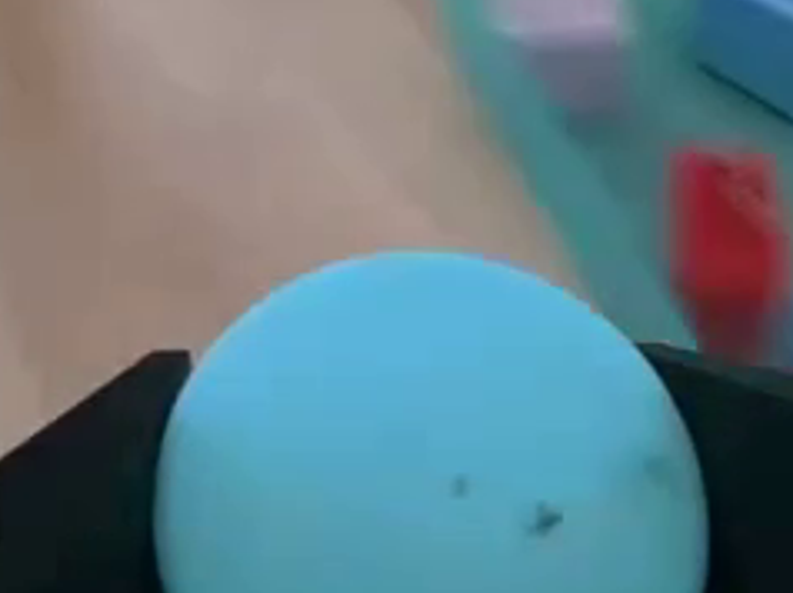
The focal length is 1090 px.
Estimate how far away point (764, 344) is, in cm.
29.6
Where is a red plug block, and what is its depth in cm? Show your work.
Pixel: (734, 274)
Opposite edges: (671, 253), (788, 253)
Span in the image = 788 − 671 = 117 px
Physical span ≈ 3.0 cm
Depth = focal length × physical span / span in the image = 1090 × 3.0 / 117 = 27.9 cm
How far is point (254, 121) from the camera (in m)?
0.42
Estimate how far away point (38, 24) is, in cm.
46.6
